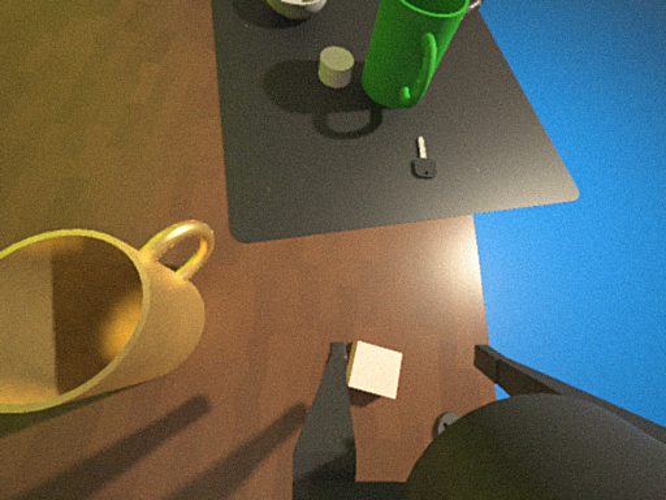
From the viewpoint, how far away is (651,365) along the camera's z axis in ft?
3.68

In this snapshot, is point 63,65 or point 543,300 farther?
point 543,300

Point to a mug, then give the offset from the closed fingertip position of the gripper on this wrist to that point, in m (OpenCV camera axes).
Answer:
[94,314], offset (-0.212, -0.011, 0.044)

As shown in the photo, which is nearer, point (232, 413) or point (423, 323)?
point (232, 413)

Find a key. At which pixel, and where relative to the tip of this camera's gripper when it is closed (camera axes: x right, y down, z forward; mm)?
(424, 163), offset (55, -148, 133)

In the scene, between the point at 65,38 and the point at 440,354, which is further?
the point at 65,38

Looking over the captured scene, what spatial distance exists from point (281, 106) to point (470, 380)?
315 millimetres

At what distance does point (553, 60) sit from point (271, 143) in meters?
2.49

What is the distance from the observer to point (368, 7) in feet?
1.16

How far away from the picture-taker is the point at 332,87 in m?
0.29

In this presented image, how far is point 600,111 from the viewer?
1663 mm

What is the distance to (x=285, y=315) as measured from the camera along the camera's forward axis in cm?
20.6

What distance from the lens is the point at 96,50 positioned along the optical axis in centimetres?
26.7

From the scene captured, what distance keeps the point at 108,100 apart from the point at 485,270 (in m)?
1.30

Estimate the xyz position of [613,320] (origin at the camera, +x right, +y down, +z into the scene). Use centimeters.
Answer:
(126.4, 32.0, 116.7)

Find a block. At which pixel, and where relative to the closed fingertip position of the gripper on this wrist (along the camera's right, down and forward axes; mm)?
(373, 369), offset (-12, 29, 46)

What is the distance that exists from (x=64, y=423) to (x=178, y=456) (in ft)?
0.25

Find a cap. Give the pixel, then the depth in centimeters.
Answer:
(336, 67), 27.8 centimeters

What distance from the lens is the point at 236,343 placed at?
195mm

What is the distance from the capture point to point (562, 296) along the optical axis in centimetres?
117.3

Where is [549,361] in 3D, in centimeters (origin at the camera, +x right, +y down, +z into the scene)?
(88.9, 45.7, 106.3)
